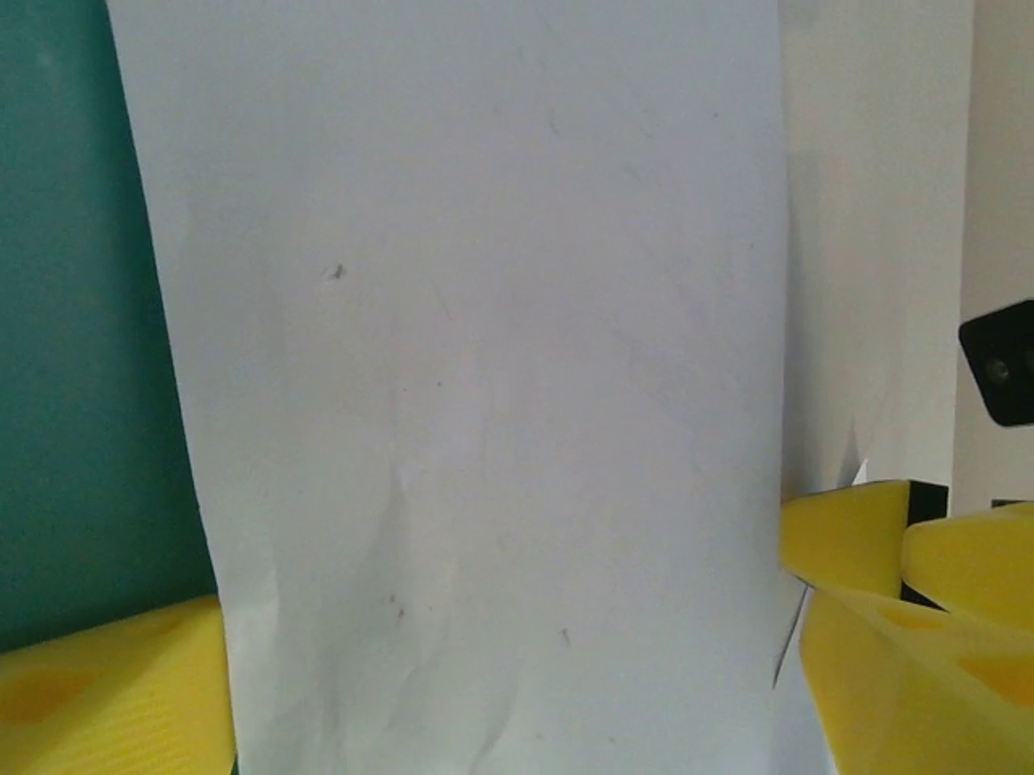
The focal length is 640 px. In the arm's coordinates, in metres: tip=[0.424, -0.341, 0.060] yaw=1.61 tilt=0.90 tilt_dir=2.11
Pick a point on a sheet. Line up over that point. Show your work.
Sheet: pixel (472, 238)
Where the gripper would land: (388, 568)
Gap right in the image: about 0.019 m
Gap up in the image: about 0.062 m
Image right, in the arm's axes = (cos(yaw), sin(yaw)) = (cos(1.61), sin(1.61)) = (-0.039, 0.999)
Image up, in the arm's axes = (-sin(yaw), cos(yaw)) = (-0.999, -0.039)
Move = gap right * image right + gap up * image up = 0.019 * (-0.039, 0.999) + 0.062 * (-0.999, -0.039) = (-0.063, 0.017) m
Goal = tip + move = (0.424, -0.341) + (-0.063, 0.017) = (0.361, -0.324) m
Length of the move = sqrt((-0.063)^2 + 0.017^2) = 0.065 m
Lined up before moving (within 0.02 m)? 0.065 >= 0.02, so no
